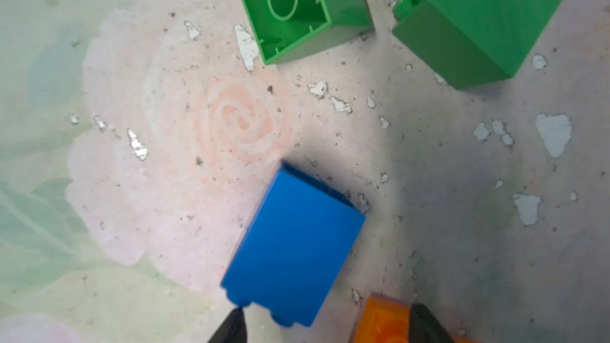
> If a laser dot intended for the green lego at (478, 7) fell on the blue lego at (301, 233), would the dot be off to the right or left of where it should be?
left
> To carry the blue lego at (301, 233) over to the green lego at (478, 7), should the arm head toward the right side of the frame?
yes
